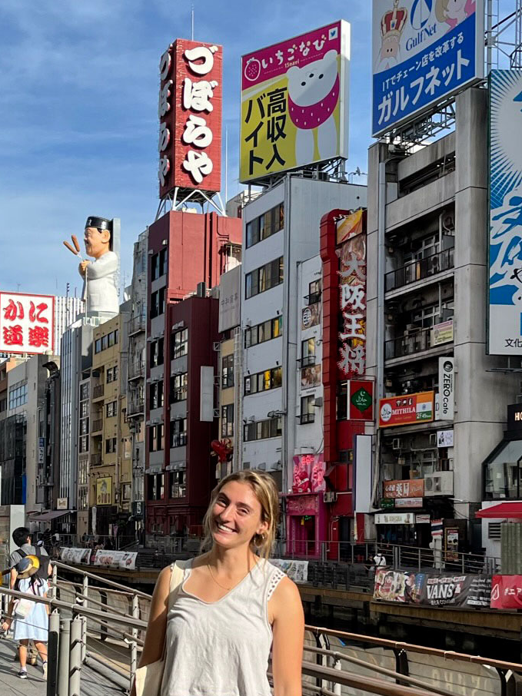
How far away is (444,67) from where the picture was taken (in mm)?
42918

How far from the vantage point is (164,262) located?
68.8 metres

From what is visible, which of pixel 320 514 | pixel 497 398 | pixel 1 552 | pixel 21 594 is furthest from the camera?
pixel 320 514

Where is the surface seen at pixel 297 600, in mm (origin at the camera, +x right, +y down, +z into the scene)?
(91, 616, 2811)

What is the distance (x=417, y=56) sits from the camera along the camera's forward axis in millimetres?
44598

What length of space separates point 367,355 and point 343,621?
14.7 metres

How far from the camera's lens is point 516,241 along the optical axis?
40.8 m

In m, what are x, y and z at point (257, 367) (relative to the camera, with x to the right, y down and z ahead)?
(-0.21, 0.97, 56.05)

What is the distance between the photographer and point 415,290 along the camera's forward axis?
44.2m

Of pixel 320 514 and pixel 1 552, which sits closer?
pixel 1 552

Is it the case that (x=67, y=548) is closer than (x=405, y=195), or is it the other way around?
(x=405, y=195)

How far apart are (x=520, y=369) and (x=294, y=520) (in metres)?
14.5

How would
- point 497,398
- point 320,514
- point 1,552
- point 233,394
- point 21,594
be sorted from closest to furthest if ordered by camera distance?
1. point 21,594
2. point 1,552
3. point 497,398
4. point 320,514
5. point 233,394

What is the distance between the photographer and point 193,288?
67952 millimetres

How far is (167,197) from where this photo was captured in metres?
71.0

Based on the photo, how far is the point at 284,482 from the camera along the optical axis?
5202 cm

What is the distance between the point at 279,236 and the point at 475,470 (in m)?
18.9

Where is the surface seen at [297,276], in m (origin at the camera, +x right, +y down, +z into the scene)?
(1.62, -3.13, 53.61)

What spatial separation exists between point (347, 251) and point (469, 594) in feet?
75.7

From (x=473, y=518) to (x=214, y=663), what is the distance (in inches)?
1482

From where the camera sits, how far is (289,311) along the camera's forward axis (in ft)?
176

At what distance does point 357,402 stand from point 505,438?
24.8 ft

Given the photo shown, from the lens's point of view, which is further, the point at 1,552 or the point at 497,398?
the point at 497,398
